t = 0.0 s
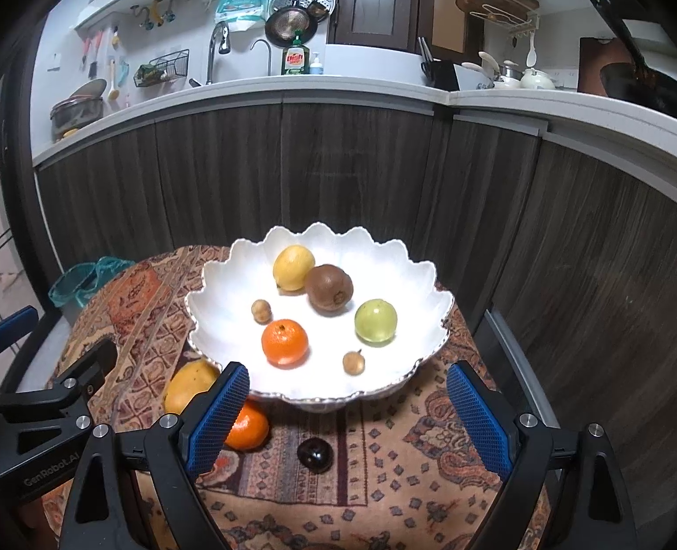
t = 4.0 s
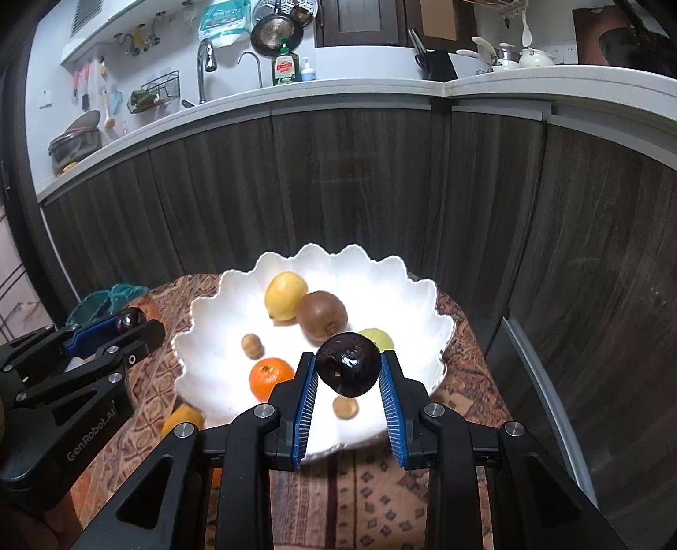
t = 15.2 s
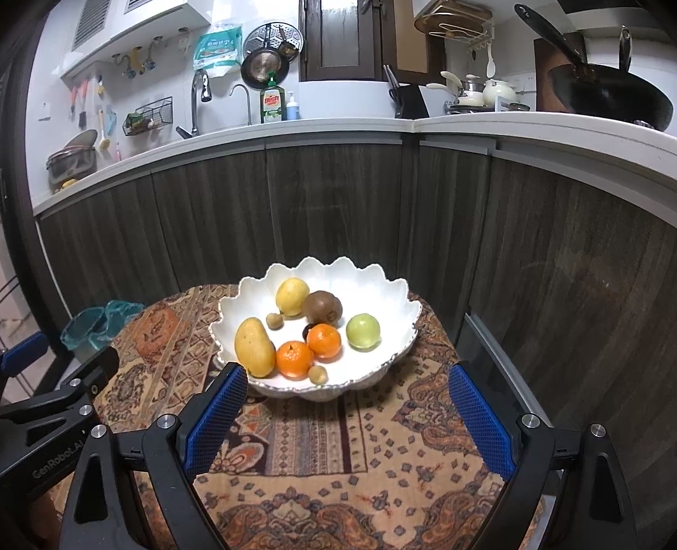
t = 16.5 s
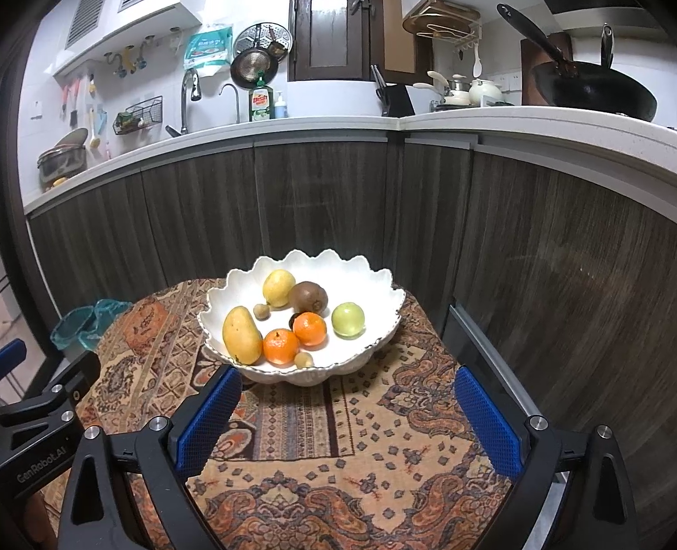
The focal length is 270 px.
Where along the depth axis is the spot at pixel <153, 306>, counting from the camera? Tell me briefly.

45.4 cm from the camera.

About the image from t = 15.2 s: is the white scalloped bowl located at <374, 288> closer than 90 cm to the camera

Yes.

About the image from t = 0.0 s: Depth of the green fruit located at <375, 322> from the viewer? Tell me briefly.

Roughly 27.9 cm.

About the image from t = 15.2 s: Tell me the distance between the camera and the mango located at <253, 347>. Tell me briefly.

30.7 cm from the camera.

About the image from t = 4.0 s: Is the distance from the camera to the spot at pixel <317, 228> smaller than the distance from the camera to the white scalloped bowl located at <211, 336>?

No.

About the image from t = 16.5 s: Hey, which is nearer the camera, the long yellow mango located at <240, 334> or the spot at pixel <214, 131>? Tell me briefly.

Pretty sure it's the long yellow mango located at <240, 334>.

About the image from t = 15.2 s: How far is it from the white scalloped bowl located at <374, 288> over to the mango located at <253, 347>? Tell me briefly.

They're about 21.6 cm apart.

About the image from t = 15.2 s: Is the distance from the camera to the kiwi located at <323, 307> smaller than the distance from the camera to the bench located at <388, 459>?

No.

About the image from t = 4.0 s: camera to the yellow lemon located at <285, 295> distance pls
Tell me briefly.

Looks like 31.8 cm.

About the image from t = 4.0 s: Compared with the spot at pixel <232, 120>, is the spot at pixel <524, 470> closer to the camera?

Yes.

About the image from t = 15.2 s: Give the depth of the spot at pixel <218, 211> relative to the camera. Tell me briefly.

Around 77.4 cm.

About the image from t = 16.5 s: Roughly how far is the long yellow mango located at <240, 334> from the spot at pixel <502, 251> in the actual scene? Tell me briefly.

approx 39.8 cm

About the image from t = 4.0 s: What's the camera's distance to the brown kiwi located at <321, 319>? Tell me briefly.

The depth is 28.5 cm.

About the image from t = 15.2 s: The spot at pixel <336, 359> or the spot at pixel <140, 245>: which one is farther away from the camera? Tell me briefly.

The spot at pixel <140, 245> is further away.

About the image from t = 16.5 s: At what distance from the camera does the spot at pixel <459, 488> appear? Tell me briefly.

17.5 cm or so.

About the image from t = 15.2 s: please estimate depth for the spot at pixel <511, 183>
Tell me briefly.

Around 34.7 cm.

